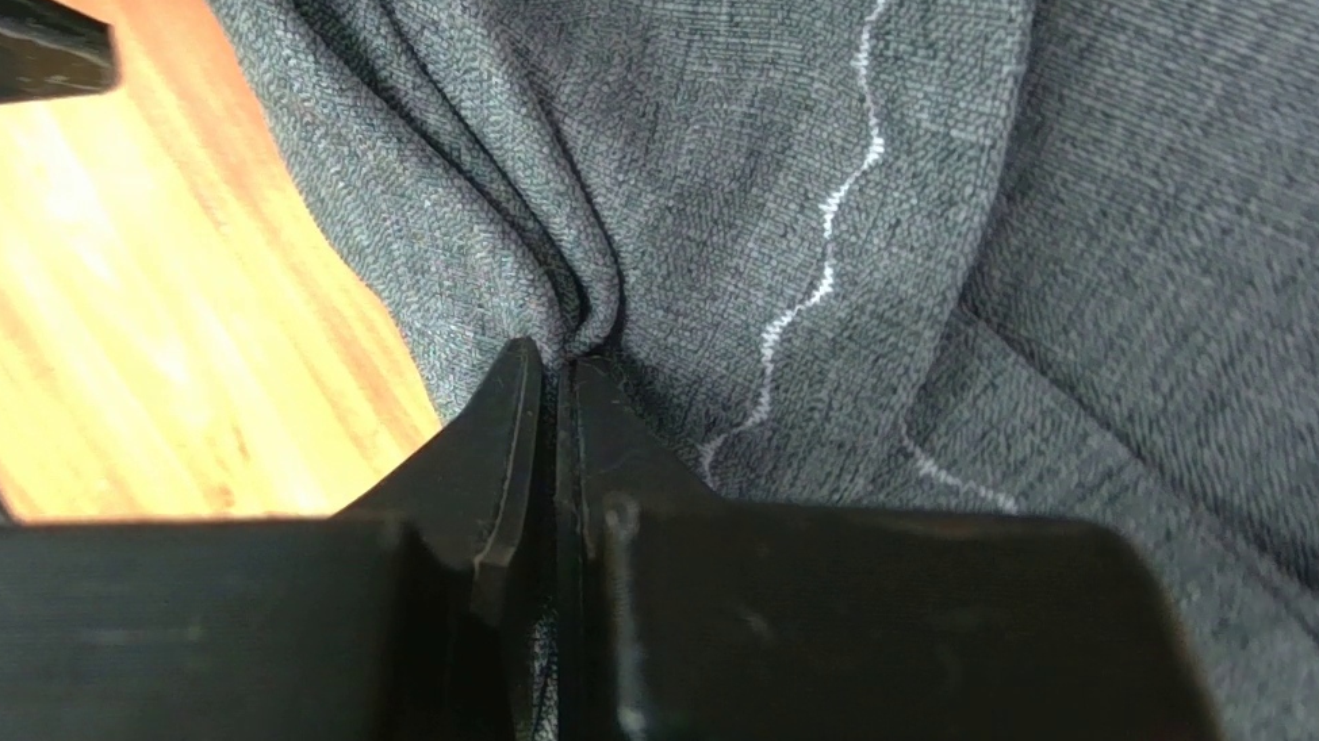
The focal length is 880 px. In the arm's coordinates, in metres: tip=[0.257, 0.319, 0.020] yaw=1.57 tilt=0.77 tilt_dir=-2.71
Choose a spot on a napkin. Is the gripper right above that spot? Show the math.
Napkin: pixel (832, 41)
Spot straight below the gripper: (563, 348)
Error right in the image ≈ 0.045 m
Error up in the image ≈ 0.052 m
Image right, in the arm's axes = (cos(yaw), sin(yaw)) = (cos(1.57), sin(1.57)) = (0.001, 1.000)
Image up, in the arm's axes = (-sin(yaw), cos(yaw)) = (-1.000, 0.001)
Move = error right × image right + error up × image up = 0.045 × (0.001, 1.000) + 0.052 × (-1.000, 0.001) = (-0.052, 0.045) m
Target = tip + move = (0.257, 0.319) + (-0.052, 0.045) = (0.205, 0.364) m
Length of the move = √((-0.052)² + 0.045²) = 0.069 m
Lined up (within 0.02 m)? 0.069 ≥ 0.02, so no
